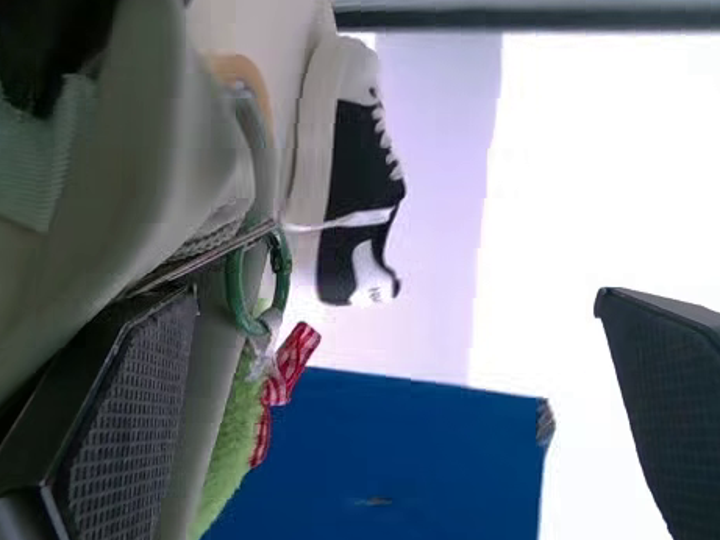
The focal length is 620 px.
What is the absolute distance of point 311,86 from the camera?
21.64 inches

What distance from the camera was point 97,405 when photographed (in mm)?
60

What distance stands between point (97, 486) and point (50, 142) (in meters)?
0.048

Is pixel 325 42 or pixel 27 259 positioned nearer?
pixel 27 259

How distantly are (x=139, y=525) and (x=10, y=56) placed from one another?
0.207 ft

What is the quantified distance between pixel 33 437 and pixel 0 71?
0.053 metres

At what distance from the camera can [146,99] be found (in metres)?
0.075

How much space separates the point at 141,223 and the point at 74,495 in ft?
0.101

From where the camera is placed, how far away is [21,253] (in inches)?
2.84

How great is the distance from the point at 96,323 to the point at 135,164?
0.019m

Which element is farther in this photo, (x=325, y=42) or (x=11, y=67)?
(x=325, y=42)

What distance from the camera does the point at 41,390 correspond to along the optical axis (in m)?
0.061

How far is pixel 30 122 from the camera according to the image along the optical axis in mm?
83

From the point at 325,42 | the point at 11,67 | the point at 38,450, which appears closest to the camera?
the point at 38,450

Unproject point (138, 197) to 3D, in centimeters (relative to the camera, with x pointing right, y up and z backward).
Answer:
(-2.6, 0.9, -7.2)

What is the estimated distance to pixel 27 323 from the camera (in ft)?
0.213

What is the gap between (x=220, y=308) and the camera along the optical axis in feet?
0.395

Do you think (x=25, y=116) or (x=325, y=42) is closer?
(x=25, y=116)

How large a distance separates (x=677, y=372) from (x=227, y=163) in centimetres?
6.7

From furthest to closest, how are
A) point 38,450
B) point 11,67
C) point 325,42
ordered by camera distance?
point 325,42 → point 11,67 → point 38,450

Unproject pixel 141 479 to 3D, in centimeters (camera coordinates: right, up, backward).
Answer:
(-2.6, -2.5, -7.1)

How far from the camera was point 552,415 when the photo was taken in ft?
0.928

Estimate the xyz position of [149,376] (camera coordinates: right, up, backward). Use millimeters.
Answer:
(-26, -13, -74)
